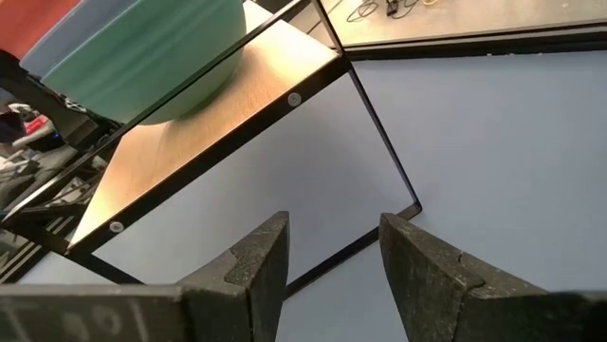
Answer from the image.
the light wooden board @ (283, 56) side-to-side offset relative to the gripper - Left 3cm
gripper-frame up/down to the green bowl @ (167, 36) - Up 7cm
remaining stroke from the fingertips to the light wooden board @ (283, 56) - 14cm
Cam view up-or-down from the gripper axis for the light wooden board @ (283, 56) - Up
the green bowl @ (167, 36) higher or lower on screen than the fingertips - Higher
